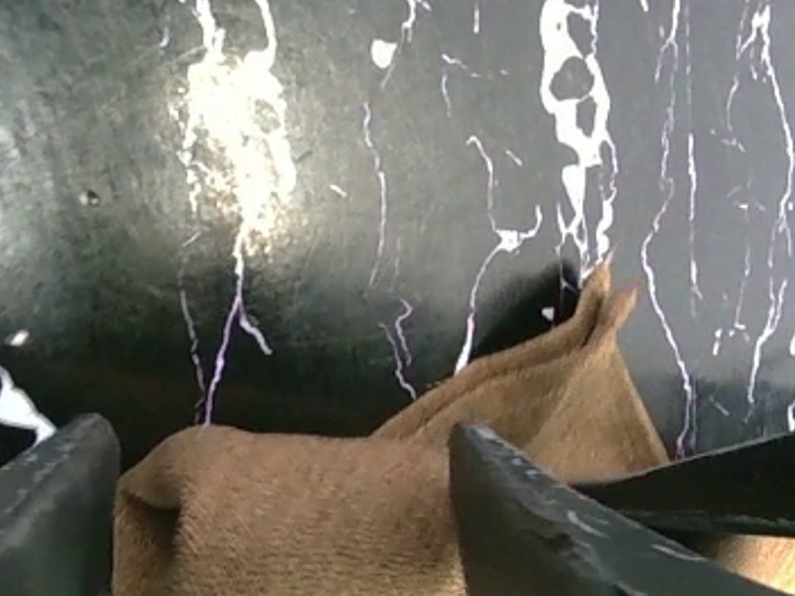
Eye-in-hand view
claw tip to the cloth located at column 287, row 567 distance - 2.1 cm.
